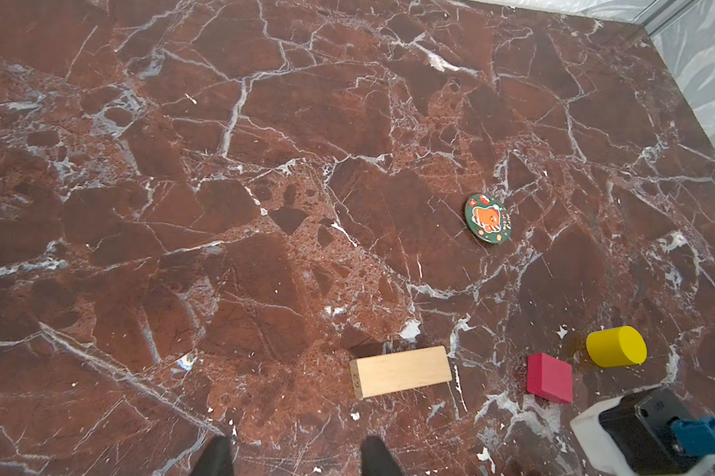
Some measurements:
**How far away does the yellow cylinder located at (613, 346) sit from the point where this was shot? Tell me briefly.**
32cm from the camera.

**I'm about to grab the magenta cube located at (547, 371). How wide is it? Tell me briefly.**
Something like 4cm.

**Does the round badge located at (484, 211) have a width larger than 3.7cm?**
Yes.

